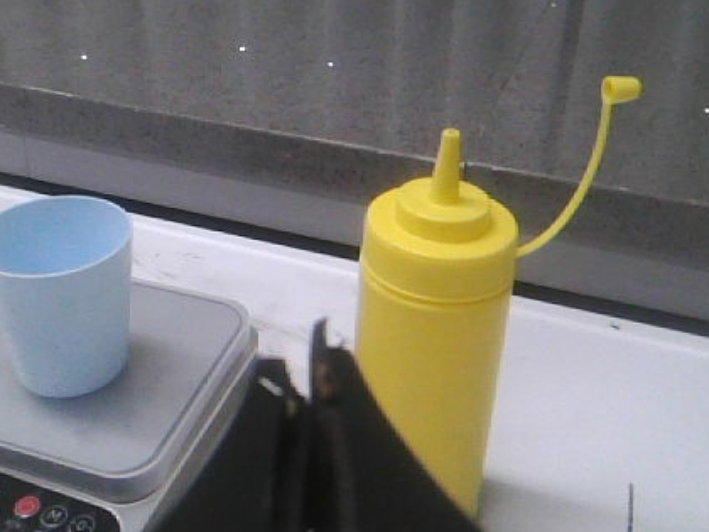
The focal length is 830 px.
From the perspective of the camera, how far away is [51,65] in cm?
66.8

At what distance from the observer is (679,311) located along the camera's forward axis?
566mm

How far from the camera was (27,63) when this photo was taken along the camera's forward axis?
2.198 ft

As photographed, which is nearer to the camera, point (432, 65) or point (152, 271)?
point (152, 271)

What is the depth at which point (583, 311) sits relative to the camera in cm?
57.8

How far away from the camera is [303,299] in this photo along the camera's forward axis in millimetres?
569

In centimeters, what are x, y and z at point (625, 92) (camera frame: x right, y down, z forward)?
(10.3, -6.7, 32.4)

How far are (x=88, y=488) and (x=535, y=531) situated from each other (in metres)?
0.213

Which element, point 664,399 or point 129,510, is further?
point 664,399

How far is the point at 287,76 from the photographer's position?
67.0cm

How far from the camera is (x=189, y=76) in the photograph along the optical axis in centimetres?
66.0

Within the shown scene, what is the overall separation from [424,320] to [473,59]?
46.5 cm

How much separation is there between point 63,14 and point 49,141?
213 mm

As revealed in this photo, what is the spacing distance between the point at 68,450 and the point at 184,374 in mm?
71

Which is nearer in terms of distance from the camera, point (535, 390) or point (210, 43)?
point (535, 390)

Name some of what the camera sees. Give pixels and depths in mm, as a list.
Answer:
- bottle [434,338]: 319 mm
- scale [61,439]: 398 mm

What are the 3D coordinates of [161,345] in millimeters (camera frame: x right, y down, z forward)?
(-106, 44, 457)

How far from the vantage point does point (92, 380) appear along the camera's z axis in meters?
0.415
